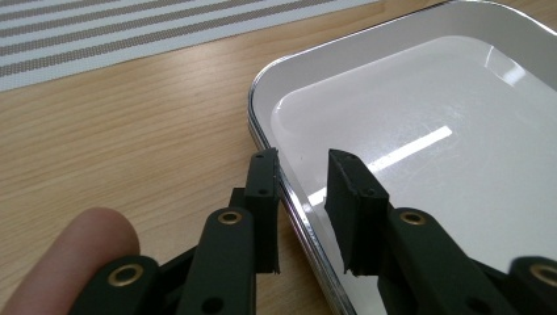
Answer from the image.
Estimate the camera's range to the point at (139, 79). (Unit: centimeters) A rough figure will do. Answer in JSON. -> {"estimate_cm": 18}
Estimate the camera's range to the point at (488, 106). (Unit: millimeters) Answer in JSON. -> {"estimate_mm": 169}
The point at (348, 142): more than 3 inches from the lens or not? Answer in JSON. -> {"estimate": true}
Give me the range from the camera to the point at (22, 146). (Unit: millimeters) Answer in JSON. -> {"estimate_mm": 144}
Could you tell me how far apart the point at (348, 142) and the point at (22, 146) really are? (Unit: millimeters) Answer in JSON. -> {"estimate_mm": 166}
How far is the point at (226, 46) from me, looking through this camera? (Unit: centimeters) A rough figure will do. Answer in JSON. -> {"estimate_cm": 20}
